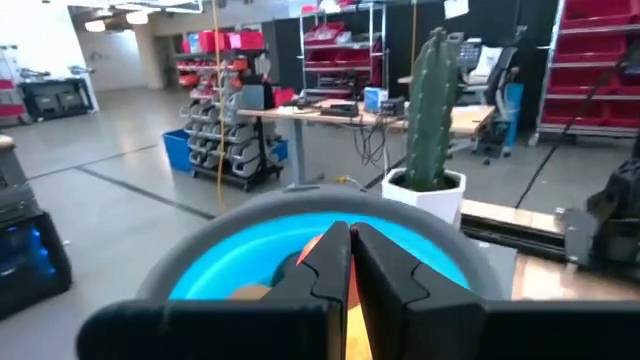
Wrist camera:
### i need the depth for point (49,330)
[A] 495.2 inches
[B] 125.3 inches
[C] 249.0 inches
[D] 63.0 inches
D

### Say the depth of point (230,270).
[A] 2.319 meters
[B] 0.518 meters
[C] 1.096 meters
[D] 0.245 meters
D

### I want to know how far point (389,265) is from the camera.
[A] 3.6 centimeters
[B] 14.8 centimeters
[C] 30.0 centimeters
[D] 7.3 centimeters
D

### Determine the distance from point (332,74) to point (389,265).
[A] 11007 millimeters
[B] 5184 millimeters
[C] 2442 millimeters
B

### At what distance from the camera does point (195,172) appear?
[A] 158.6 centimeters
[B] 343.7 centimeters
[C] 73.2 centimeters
B

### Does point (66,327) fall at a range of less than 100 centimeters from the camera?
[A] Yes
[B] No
B

